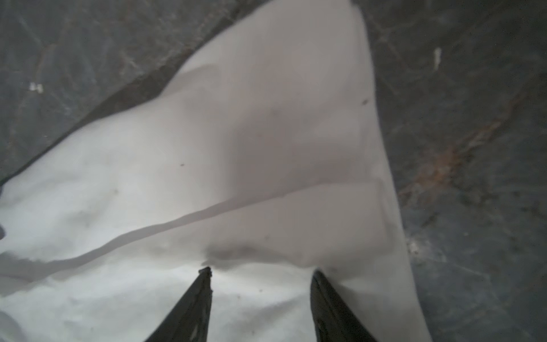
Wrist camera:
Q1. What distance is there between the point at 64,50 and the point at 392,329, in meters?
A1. approx. 0.228 meters

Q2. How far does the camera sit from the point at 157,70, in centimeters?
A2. approx. 9.8 centimeters

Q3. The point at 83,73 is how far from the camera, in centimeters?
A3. approx. 11.3 centimeters

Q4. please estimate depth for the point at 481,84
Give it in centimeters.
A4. approx. 6.3 centimeters

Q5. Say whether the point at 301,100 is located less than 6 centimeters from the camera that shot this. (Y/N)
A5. N

